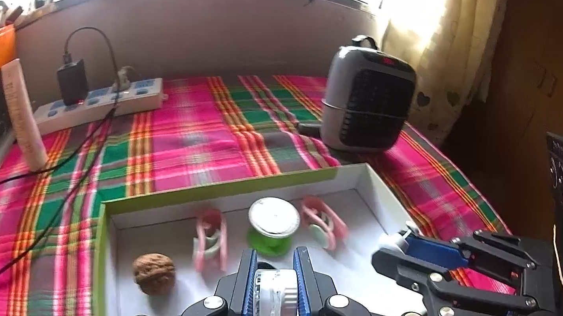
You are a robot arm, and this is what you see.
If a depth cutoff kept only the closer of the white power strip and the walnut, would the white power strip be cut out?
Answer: Yes.
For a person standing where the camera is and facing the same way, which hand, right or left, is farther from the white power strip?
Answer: Right.
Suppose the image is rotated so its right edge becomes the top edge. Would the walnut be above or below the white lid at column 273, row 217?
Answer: Below.
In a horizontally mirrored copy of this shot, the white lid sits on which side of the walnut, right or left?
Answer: Left.
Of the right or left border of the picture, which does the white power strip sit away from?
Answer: Right.
